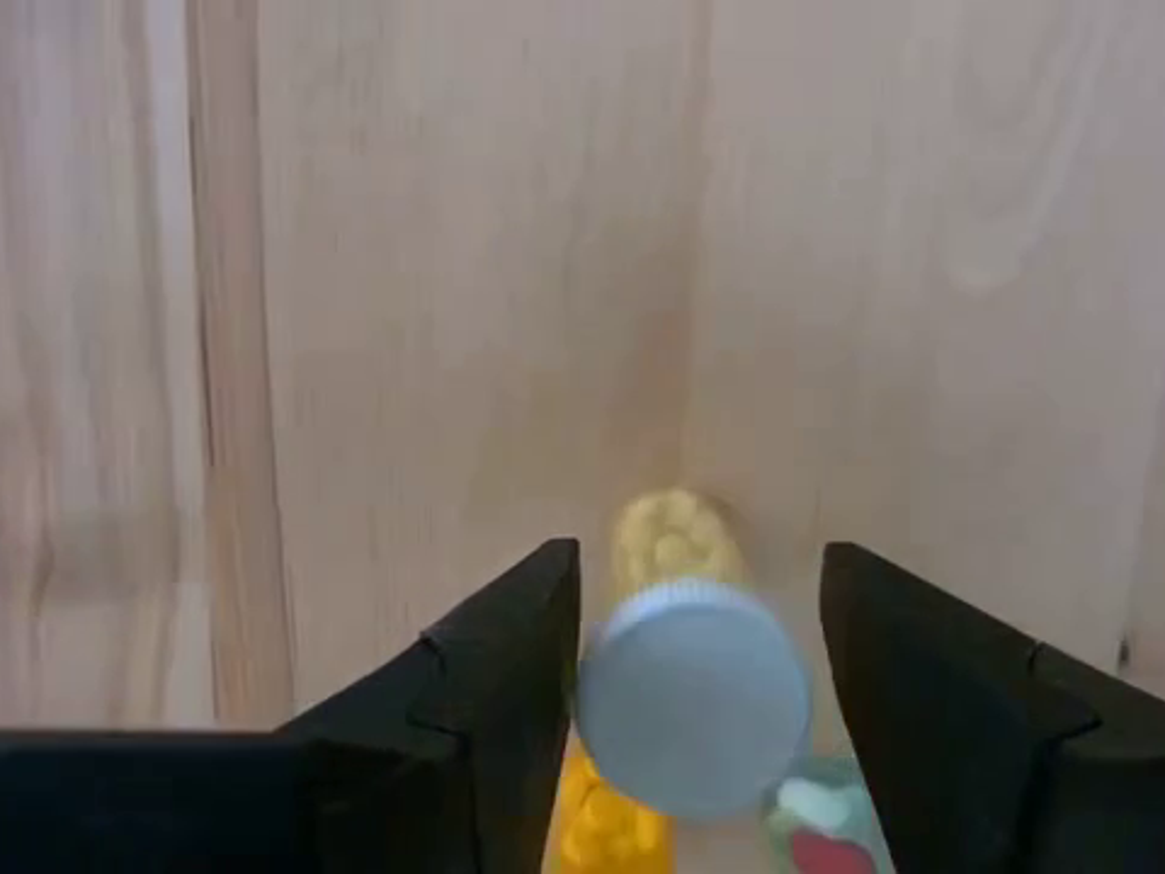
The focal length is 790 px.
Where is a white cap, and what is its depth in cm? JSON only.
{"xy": [695, 683], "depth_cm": 8.8}
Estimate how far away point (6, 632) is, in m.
0.148
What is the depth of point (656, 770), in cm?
8.9
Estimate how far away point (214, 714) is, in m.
0.152
